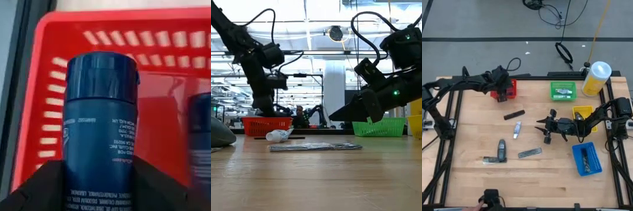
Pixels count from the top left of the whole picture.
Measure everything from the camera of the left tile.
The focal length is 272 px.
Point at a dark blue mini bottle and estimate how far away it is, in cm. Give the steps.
Position in the image: (101, 107)
Edges: (63, 158), (132, 158)
Size in pixels = 132 − 63 = 69 px
Physical size ≈ 2.3 cm
Distance from the camera = focal length × physical size / size in pixels = 272 × 2.3 / 69 = 9.1 cm
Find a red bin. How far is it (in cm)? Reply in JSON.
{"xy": [159, 32], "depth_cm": 10.8}
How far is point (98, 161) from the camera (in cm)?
8.6
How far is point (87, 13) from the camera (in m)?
0.113
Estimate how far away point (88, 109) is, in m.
0.089
